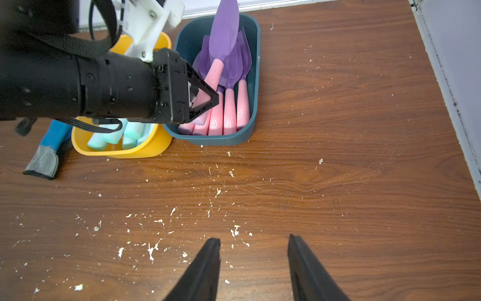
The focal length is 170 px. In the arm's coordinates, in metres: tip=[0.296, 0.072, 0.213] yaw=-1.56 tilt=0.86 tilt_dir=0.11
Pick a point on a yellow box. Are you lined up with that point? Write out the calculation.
Yellow box: at (124, 152)
Going straight down, the gripper lands at: (263, 234)
Error right in the picture ≈ -0.217 m
Error up in the picture ≈ 0.110 m
Picture right, in the arm's axes = (cos(yaw), sin(yaw)) = (cos(-1.56), sin(-1.56)) = (0.011, -1.000)
Picture up, in the arm's axes = (-sin(yaw), cos(yaw)) = (1.000, 0.011)
Move = error right * picture right + error up * picture up = -0.217 * (0.011, -1.000) + 0.110 * (1.000, 0.011) = (0.108, 0.218) m
Target = tip + move = (0.296, 0.072) + (0.108, 0.218) = (0.404, 0.290) m
Length of the move = sqrt(0.108^2 + 0.218^2) = 0.243 m
Lined up (within 0.02 m)? 0.243 >= 0.02, so no
